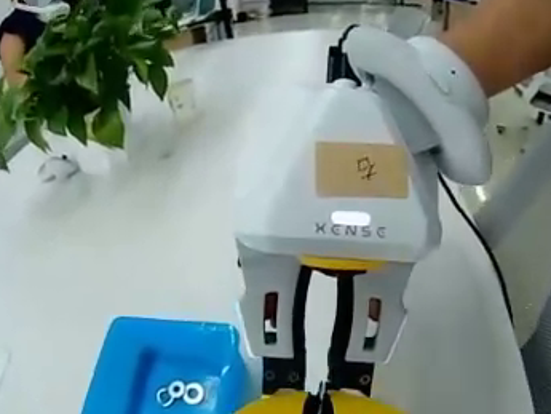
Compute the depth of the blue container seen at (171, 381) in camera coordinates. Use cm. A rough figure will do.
27 cm

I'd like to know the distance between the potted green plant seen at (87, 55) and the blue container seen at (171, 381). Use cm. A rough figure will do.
45 cm

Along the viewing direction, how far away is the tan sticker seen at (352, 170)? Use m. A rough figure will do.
0.09 m

